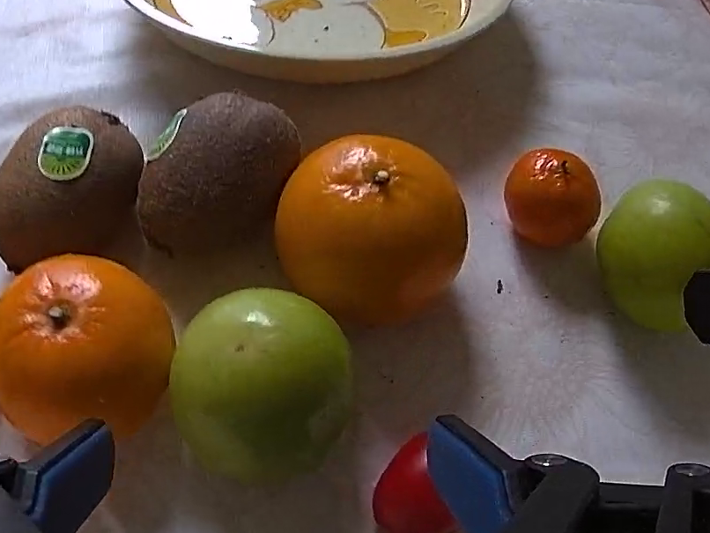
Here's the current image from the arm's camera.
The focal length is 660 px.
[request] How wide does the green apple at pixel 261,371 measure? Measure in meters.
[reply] 0.049 meters
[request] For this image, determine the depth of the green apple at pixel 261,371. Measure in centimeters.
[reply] 16.3 centimeters
